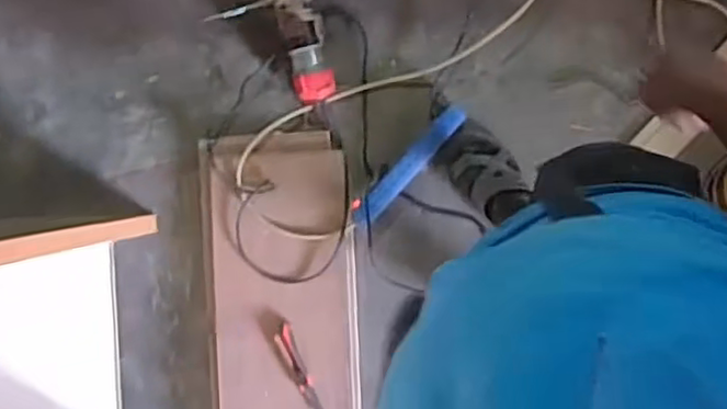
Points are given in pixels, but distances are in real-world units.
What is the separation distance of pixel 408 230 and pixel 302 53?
1.354ft

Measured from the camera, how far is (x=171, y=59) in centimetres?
155.9

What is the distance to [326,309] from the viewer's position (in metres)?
1.46

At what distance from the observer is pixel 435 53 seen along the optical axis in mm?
1424

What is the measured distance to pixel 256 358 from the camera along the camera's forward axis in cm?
149.7

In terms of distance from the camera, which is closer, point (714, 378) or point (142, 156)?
point (714, 378)

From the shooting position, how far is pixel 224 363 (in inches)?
59.95

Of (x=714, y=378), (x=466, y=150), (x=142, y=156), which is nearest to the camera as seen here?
(x=714, y=378)

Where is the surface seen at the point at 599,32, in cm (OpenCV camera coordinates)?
(44.9, -32.8, 132.9)

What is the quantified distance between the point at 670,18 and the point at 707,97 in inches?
34.78

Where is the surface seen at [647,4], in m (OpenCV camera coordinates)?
(0.548, -0.385, 1.337)

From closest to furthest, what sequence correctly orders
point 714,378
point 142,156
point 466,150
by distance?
point 714,378, point 466,150, point 142,156

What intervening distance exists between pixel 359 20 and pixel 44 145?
2.562 ft

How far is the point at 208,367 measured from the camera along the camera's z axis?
60.85 inches

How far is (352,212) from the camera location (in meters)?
1.46

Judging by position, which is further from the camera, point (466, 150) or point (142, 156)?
point (142, 156)

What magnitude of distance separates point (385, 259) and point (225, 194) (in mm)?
351

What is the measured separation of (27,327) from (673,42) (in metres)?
1.42

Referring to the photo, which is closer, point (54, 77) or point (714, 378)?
point (714, 378)

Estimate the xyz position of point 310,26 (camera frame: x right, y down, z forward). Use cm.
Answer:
(-10.2, -34.6, 139.2)

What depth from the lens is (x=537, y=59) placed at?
4.395 ft

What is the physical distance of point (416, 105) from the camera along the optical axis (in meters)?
1.45

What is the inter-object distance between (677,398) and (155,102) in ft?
4.79
